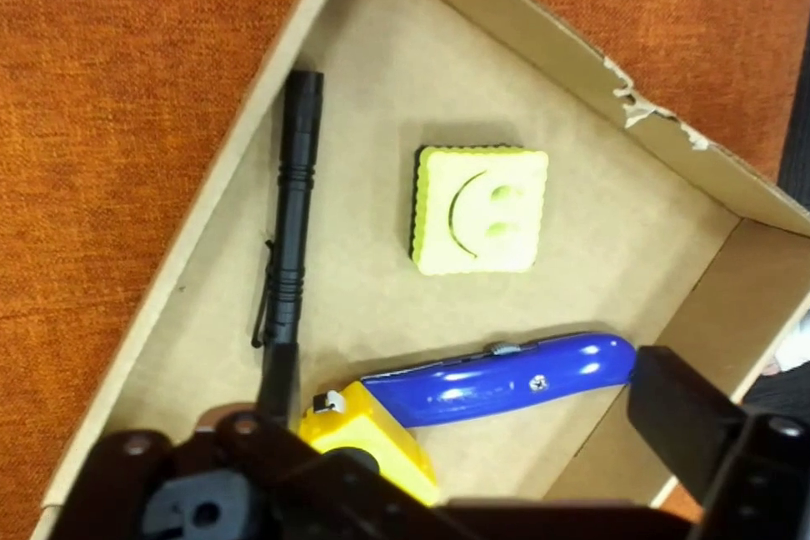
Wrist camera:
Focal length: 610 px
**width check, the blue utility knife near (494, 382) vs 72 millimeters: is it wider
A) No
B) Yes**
A)

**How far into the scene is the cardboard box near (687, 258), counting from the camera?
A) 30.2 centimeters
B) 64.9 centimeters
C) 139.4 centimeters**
A)

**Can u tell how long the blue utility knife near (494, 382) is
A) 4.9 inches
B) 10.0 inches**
A)

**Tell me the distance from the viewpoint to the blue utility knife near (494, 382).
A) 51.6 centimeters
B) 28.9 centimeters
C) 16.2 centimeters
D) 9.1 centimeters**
B)

